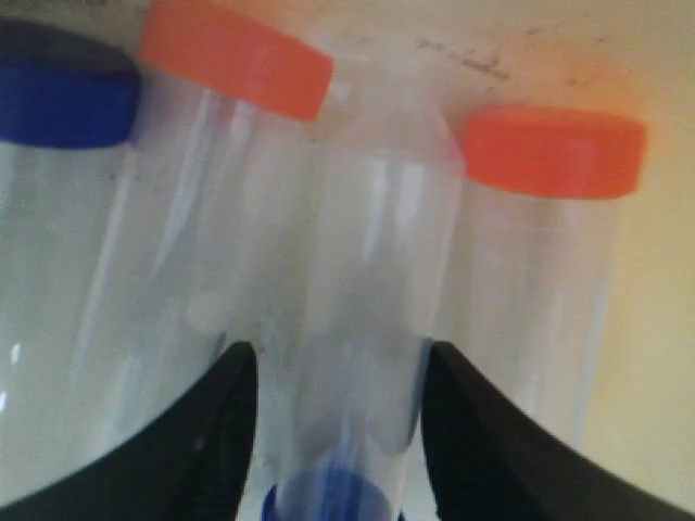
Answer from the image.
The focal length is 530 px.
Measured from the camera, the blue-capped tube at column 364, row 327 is 0.114m away.
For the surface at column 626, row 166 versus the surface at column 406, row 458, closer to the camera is the surface at column 626, row 166.
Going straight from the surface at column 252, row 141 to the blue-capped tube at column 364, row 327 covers 0.045m.
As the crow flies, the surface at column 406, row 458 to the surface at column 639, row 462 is 0.054m.
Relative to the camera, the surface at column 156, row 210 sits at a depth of 0.111m.
